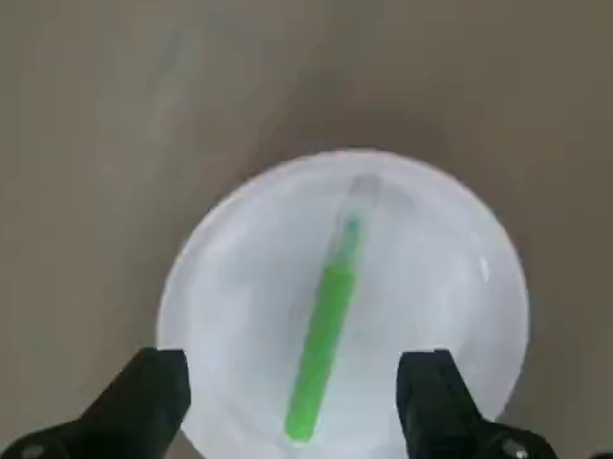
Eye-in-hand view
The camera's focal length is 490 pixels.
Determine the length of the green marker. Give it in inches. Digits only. 4.9
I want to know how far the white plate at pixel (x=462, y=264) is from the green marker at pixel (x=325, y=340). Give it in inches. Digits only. 3.1
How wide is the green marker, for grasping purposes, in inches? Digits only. 0.7
